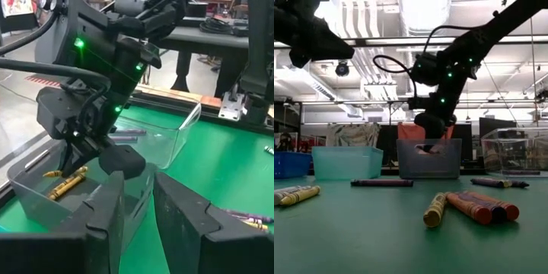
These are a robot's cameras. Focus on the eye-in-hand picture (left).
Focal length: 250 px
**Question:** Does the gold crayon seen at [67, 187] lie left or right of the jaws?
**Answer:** left

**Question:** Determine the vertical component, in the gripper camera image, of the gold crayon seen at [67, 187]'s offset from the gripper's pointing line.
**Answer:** down by 17.1 centimeters

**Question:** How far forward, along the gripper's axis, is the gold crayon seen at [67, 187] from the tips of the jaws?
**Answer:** approximately 27.9 centimeters

